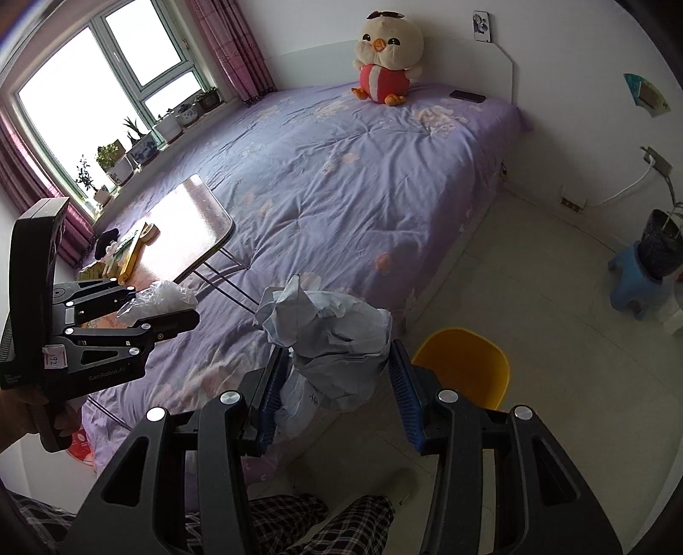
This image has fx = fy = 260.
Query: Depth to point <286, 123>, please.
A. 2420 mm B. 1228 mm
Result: B. 1228 mm
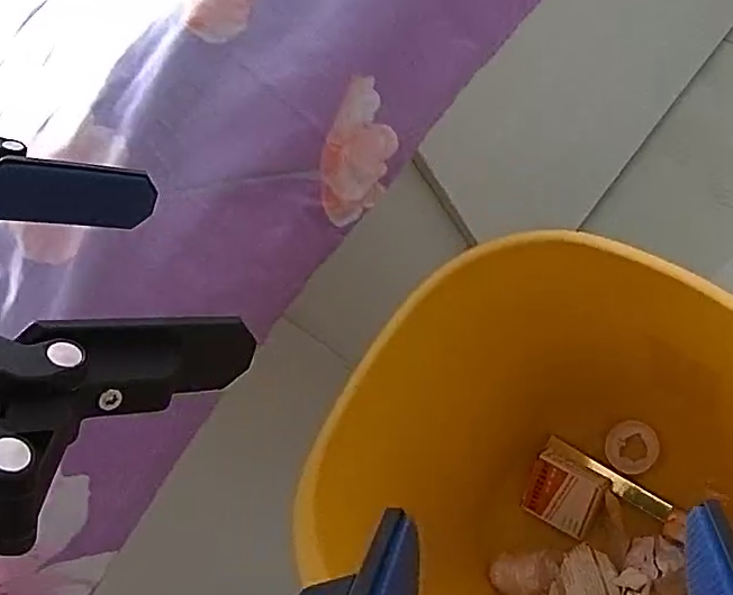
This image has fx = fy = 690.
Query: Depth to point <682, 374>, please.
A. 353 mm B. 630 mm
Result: A. 353 mm
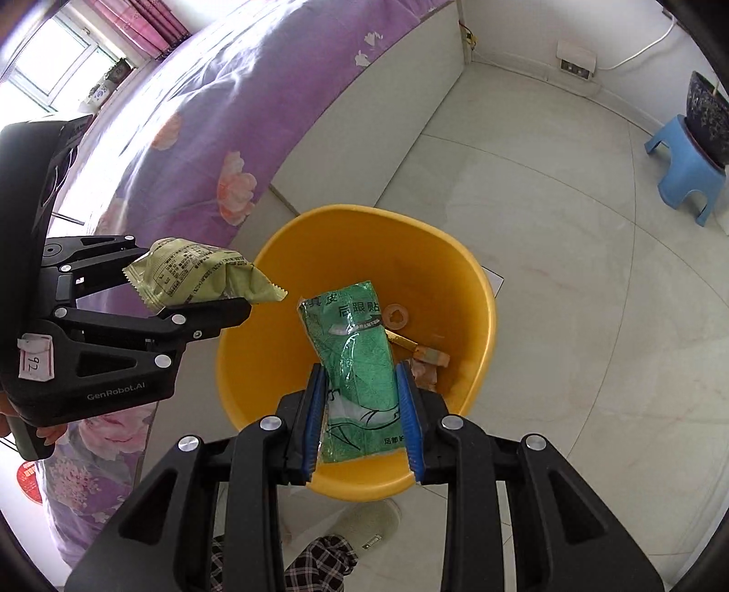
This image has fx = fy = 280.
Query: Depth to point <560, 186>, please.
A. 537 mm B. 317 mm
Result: A. 537 mm
